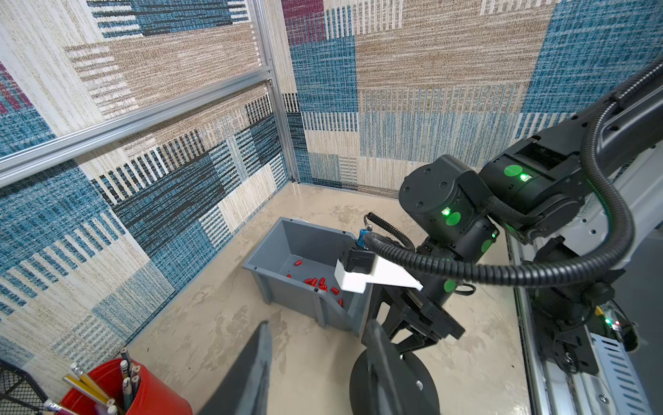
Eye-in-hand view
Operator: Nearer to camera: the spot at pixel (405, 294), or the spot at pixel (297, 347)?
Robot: spot at pixel (405, 294)
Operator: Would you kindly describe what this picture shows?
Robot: A black robot arm with green dots reaches over a beige, stone-look table with a grey bin holding small red pieces and a red container of pens and pencils, in front of patterned walls.
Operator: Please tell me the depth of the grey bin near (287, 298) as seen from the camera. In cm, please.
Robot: 47.9
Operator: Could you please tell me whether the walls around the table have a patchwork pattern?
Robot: Yes, they do.
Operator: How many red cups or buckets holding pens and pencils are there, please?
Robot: Just one.
